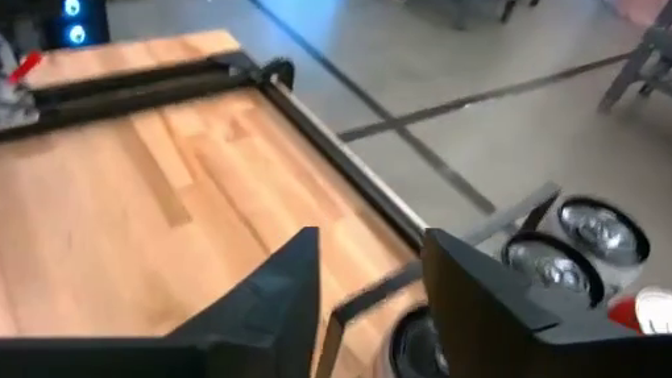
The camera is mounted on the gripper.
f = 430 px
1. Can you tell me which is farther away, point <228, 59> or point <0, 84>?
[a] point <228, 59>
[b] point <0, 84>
a
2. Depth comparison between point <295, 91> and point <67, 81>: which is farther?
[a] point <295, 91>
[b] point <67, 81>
a
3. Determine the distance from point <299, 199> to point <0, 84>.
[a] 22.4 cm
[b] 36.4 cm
b
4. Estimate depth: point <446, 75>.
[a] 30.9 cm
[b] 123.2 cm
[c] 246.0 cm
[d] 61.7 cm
c
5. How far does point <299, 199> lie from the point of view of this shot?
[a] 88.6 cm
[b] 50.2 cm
b
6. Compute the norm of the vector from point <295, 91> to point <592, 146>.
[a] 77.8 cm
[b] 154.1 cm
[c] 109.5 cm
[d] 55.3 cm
b
